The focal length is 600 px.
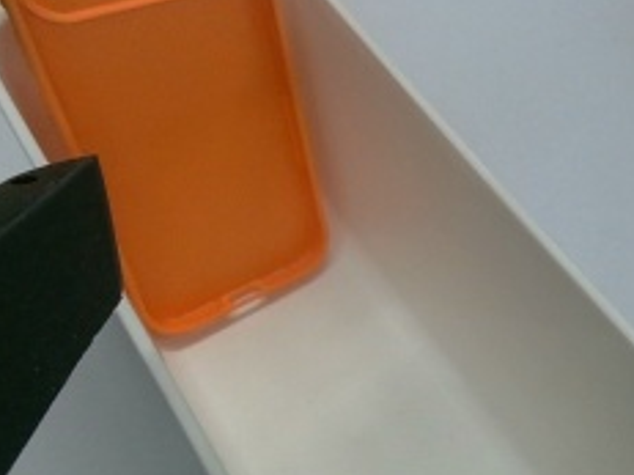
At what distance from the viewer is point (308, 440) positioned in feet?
0.670

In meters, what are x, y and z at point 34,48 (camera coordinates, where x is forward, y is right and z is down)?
(0.163, -0.074, -0.050)

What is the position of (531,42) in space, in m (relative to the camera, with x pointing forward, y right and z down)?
(0.315, 0.118, -0.107)

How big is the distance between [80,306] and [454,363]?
16.0 centimetres

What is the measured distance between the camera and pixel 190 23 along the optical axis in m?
0.183

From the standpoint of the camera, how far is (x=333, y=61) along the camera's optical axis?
192 millimetres

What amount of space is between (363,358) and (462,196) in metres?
0.083

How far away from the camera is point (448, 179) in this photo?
0.539ft

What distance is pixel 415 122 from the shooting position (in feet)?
0.546

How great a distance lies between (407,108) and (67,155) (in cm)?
10.0

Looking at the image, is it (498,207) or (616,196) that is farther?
(616,196)

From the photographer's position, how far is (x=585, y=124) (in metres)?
0.287

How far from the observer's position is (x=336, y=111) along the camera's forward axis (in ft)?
0.671

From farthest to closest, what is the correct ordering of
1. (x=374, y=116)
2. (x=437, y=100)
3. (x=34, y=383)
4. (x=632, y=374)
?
(x=437, y=100)
(x=374, y=116)
(x=632, y=374)
(x=34, y=383)

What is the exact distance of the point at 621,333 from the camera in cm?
13.1

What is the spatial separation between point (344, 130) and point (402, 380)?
92 millimetres

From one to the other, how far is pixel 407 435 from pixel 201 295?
88mm

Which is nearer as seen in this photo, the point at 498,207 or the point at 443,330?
the point at 498,207

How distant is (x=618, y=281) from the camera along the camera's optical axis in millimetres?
244

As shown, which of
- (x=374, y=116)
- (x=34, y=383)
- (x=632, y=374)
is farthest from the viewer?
(x=374, y=116)

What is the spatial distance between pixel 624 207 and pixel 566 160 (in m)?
0.034

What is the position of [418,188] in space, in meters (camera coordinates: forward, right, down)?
(0.181, 0.032, -0.015)

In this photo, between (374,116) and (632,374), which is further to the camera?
(374,116)
